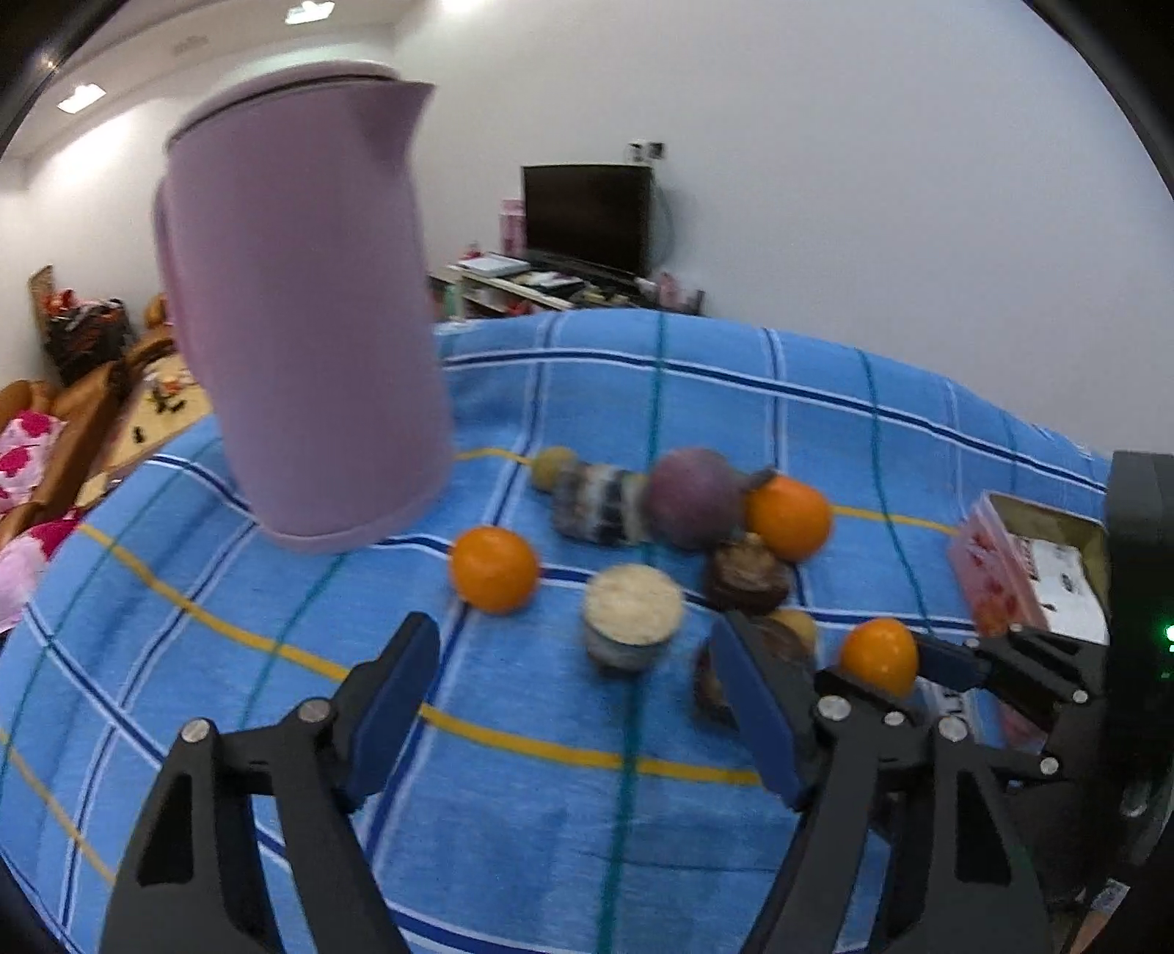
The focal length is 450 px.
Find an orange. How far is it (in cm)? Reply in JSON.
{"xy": [491, 561], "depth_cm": 18.3}
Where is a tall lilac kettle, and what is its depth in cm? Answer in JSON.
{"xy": [287, 223], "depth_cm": 12.4}
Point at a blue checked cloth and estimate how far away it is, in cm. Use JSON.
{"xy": [499, 839], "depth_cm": 11.8}
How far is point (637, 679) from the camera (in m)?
0.17
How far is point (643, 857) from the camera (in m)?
0.11
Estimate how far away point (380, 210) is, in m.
0.15
